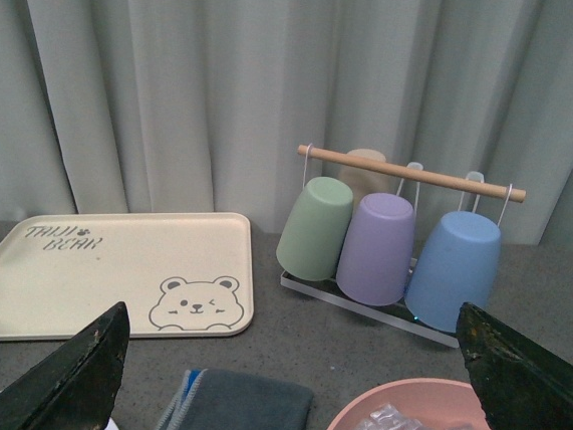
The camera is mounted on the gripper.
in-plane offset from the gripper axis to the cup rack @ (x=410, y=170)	Right by 0.184 meters / down by 0.118 meters.
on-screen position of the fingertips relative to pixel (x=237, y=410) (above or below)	Above.
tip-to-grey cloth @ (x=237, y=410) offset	Left by 0.022 meters / down by 0.260 meters / forward by 0.153 meters.
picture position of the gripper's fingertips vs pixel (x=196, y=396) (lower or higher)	Higher.
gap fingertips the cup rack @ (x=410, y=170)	0.436 meters.
